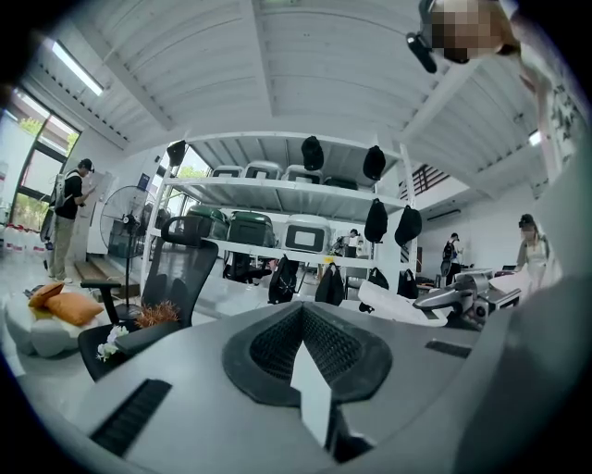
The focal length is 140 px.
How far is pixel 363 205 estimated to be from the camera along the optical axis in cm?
95.2

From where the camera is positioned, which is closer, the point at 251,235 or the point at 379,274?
the point at 379,274

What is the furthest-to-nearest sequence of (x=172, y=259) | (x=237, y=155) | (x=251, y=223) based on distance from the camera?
(x=237, y=155) → (x=251, y=223) → (x=172, y=259)

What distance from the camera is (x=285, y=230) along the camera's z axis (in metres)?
0.884

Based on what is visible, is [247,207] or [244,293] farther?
[247,207]

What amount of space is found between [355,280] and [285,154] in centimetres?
158.1

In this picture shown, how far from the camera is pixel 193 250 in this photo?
0.662m

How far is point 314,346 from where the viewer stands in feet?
0.292

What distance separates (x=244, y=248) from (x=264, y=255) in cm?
12.3

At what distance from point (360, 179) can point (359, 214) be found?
44.0 cm

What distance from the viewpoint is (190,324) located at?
500 millimetres

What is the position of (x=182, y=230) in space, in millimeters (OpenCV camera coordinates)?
(-682, -50, 674)

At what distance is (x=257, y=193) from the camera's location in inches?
40.30

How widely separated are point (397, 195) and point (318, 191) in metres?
0.723

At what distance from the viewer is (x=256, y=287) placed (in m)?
1.259

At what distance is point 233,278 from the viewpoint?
4.909ft

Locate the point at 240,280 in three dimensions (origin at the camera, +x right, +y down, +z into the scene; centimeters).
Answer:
(-70.0, 49.5, 152.6)

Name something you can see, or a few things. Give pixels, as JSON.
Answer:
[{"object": "pale slab", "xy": [393, 303]}]
